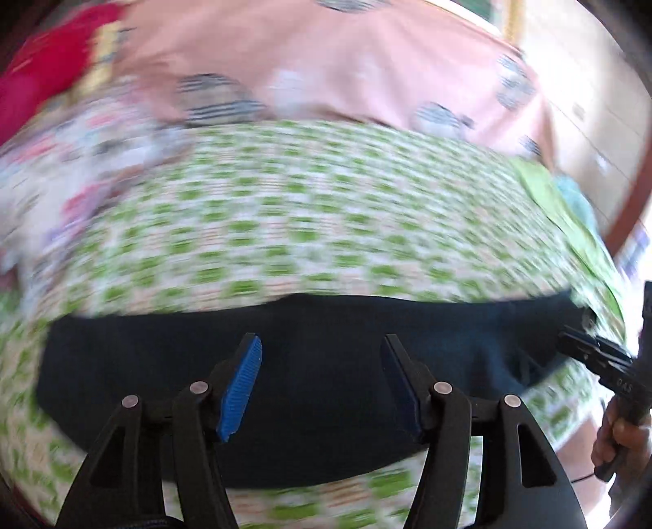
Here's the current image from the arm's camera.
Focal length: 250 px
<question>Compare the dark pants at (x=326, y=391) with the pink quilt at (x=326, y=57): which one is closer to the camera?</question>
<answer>the dark pants</answer>
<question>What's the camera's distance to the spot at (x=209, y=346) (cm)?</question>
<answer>about 18.6 cm</answer>
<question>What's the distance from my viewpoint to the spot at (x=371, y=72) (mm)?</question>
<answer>about 404 mm</answer>
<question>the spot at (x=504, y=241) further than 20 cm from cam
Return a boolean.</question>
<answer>true</answer>
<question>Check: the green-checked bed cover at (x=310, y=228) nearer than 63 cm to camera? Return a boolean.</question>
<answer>true</answer>
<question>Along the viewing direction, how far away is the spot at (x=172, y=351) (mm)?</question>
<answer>about 176 mm</answer>
